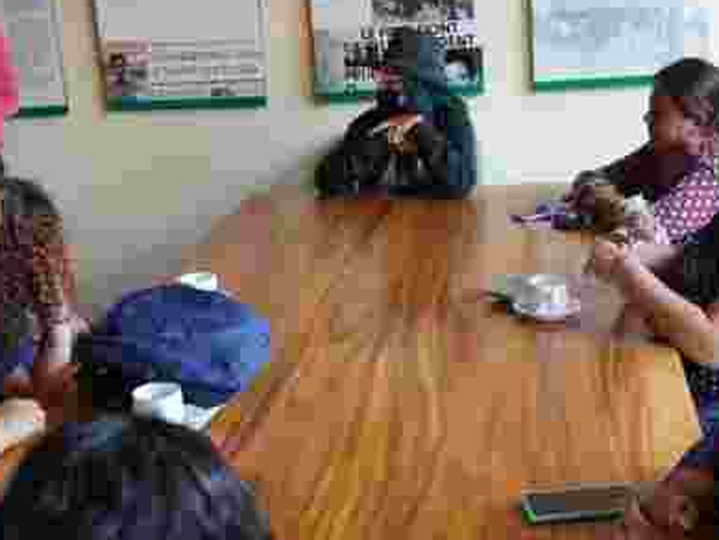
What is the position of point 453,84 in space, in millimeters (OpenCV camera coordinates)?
(322, -629, 4271)

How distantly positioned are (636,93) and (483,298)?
6.77 ft

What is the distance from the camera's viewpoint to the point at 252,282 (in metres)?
2.67

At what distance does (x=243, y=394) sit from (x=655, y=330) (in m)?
0.69

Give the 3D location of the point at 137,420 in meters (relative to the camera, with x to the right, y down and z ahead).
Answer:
(-0.15, 0.10, 0.84)

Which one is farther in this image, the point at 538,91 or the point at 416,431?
the point at 538,91

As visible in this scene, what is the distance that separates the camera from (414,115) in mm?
3539

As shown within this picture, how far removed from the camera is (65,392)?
201 centimetres

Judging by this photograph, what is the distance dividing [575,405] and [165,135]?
2.96 m

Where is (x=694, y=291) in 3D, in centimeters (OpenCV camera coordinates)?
(57, 4, 210)

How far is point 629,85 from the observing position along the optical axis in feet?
13.9

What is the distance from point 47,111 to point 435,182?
1743 mm

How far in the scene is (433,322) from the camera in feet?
7.48

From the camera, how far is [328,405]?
1.89 metres

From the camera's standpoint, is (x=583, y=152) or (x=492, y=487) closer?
(x=492, y=487)

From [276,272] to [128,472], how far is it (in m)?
1.93

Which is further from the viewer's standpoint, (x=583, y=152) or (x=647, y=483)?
(x=583, y=152)

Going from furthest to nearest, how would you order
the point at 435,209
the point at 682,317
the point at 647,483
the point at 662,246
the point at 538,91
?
the point at 538,91 > the point at 435,209 > the point at 662,246 > the point at 682,317 > the point at 647,483

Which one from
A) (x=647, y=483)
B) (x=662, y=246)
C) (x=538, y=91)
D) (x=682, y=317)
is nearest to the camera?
(x=647, y=483)

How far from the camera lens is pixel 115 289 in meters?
4.70

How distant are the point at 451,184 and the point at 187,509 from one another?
2.69 metres

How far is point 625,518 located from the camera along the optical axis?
4.51 feet

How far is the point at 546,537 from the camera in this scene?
1421mm
